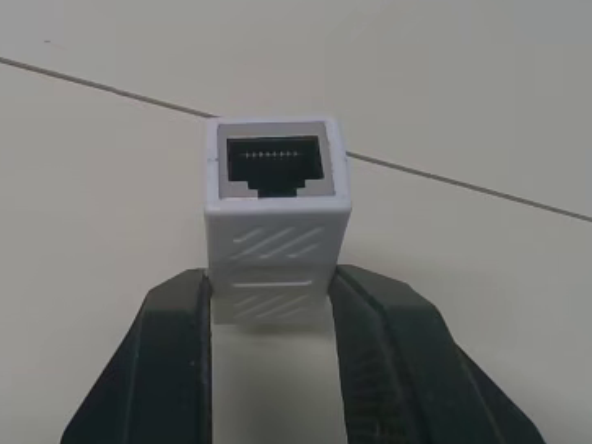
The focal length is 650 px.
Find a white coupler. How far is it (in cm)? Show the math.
Position in the image: (273, 227)
Edge pixels: (206, 222), (348, 222)
Size in the image = 348 − 206 = 142 px
True size ≈ 2.0 cm
Depth = focal length × true size / size in the image = 650 × 2.0 / 142 = 9.2 cm
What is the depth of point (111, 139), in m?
0.15
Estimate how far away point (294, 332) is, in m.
0.11
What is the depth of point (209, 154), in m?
0.09
